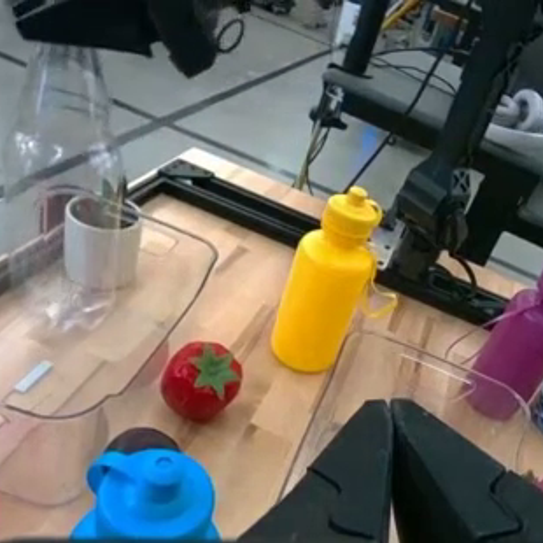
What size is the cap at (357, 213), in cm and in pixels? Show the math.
Physical size ≈ 4.8 cm
Endpoints: (328, 204), (379, 221)
Apparent size = √((379 − 328)² + (221 − 204)²) = 54 px
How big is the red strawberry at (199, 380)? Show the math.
Physical size ≈ 6.6 cm
Endpoints: (172, 408), (229, 351)
Apparent size = √((229 − 172)² + (408 − 351)²) = 81 px
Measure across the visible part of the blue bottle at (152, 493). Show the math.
Physical size ≈ 4.6 cm
Endpoints: (96, 493), (213, 495)
Apparent size = √((213 − 96)² + (495 − 493)²) = 117 px
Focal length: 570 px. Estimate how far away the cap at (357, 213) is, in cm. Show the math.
Distance from the camera = focal length × physical size / apparent size = 570 × 4.8 / 54 = 50.7 cm
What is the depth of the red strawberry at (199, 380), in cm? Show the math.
Distance from the camera = focal length × physical size / apparent size = 570 × 6.6 / 81 = 46.4 cm
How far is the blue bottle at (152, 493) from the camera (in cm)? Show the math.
Distance from the camera = focal length × physical size / apparent size = 570 × 4.6 / 117 = 22.4 cm
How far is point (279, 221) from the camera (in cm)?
80.6
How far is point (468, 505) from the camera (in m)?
0.066
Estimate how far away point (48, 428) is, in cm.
33.8
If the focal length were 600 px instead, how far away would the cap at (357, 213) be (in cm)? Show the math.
Distance from the camera = focal length × physical size / apparent size = 600 × 4.8 / 54 = 53.3 cm
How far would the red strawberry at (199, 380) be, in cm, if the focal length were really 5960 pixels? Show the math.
Distance from the camera = focal length × physical size / apparent size = 5960 × 6.6 / 81 = 485.6 cm
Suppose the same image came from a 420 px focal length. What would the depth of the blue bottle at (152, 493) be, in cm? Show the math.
Distance from the camera = focal length × physical size / apparent size = 420 × 4.6 / 117 = 16.5 cm
